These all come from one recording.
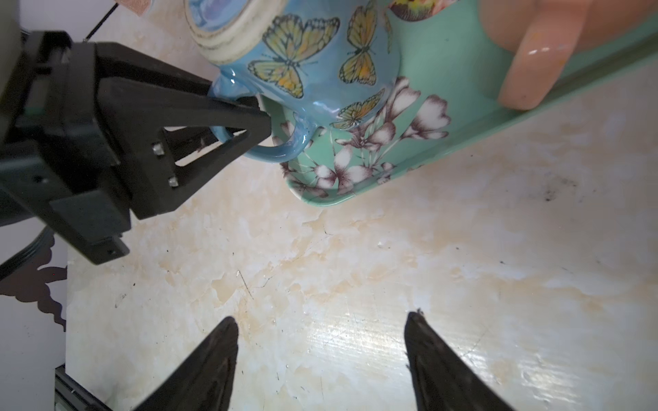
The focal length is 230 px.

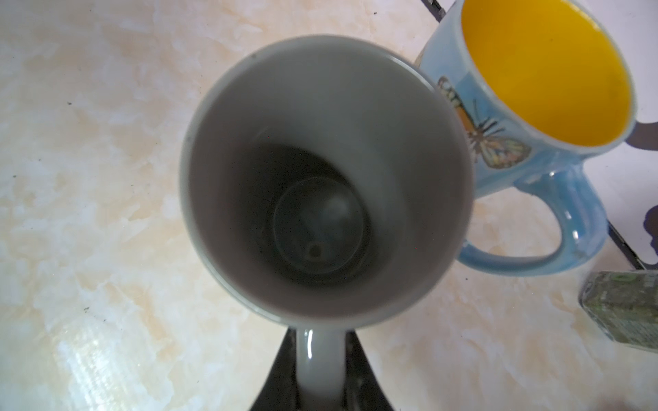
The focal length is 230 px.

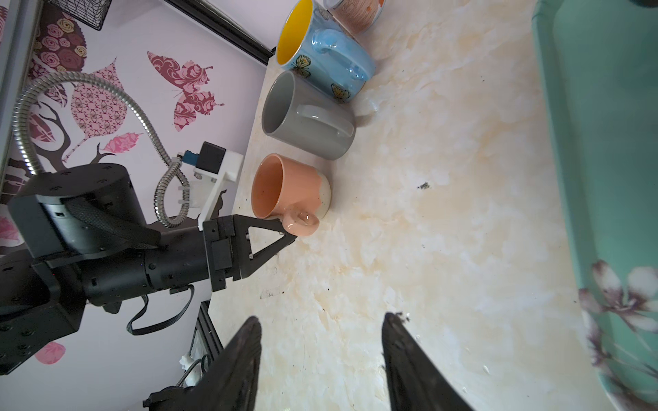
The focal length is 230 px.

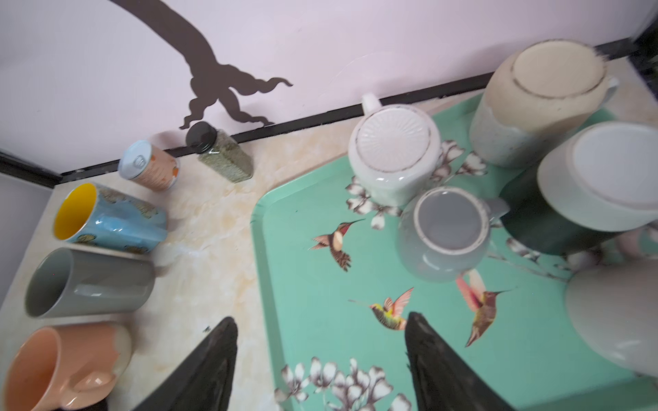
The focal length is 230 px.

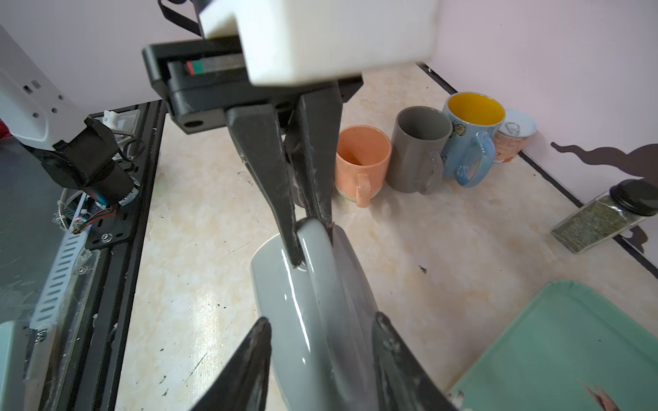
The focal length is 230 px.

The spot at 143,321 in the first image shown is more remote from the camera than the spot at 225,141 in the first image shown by 21.5 centimeters.
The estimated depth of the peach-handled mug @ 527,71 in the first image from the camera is 10.1 centimeters.
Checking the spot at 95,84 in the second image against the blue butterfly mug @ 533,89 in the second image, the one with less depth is the blue butterfly mug @ 533,89 in the second image.
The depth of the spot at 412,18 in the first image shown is 17.2 centimeters.
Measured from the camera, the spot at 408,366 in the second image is 16.2 centimeters away.
